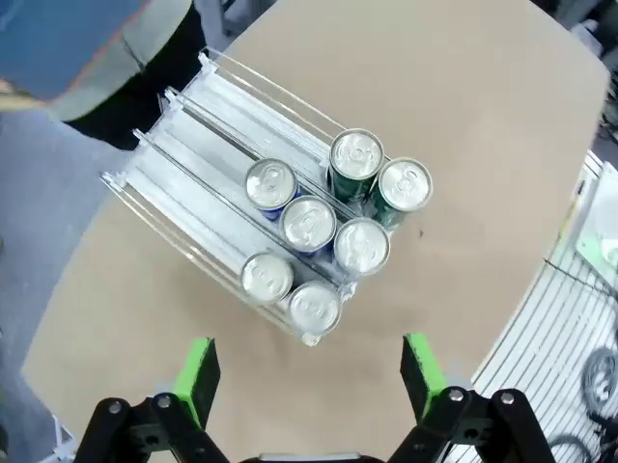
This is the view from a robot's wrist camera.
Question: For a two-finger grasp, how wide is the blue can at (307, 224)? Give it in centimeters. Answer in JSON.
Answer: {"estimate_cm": 5.0}

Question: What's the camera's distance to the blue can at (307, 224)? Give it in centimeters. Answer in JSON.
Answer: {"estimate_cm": 31.7}

